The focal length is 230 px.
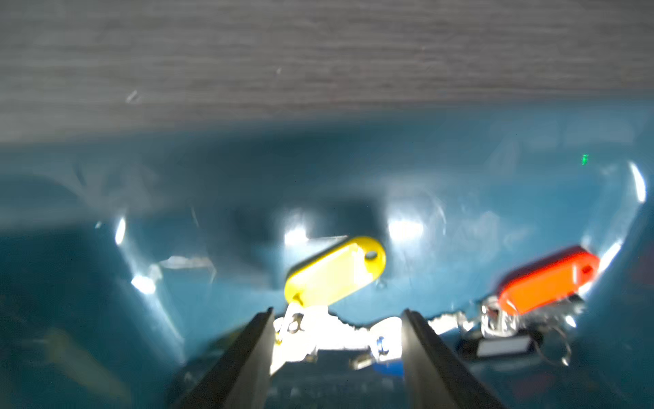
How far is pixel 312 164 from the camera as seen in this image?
0.086 meters

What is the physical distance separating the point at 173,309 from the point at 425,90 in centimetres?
13.8

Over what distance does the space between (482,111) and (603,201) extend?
71mm

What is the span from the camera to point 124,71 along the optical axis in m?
0.070

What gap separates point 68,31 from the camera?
0.215 ft

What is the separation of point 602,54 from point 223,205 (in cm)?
14.4

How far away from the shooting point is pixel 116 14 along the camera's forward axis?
0.065m

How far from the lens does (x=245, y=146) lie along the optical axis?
0.082m

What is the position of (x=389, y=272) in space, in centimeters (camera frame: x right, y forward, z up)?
(2.7, 10.7, -3.2)

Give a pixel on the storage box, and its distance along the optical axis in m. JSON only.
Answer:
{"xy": [177, 184], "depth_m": 0.086}

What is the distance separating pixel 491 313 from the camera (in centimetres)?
11.9

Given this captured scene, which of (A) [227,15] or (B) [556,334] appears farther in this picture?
(B) [556,334]

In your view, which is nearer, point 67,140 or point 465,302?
point 67,140

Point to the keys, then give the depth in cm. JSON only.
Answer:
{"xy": [340, 332], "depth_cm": 11.7}

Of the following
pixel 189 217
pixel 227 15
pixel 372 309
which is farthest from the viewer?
pixel 372 309

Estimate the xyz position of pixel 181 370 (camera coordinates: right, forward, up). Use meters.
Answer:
(-0.075, 0.114, -0.081)

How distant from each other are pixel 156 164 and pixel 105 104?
21 mm

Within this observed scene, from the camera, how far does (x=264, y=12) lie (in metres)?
0.067

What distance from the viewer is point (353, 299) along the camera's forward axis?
0.365ft
